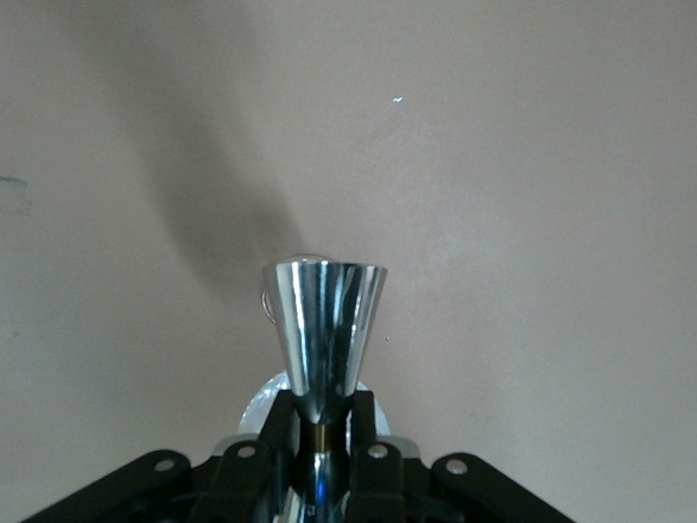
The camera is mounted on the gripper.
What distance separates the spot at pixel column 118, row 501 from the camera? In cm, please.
Roughly 9.8cm.
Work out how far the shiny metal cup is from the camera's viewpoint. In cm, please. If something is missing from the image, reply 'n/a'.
It's 13.8cm away.
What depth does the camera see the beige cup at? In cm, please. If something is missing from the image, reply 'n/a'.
n/a
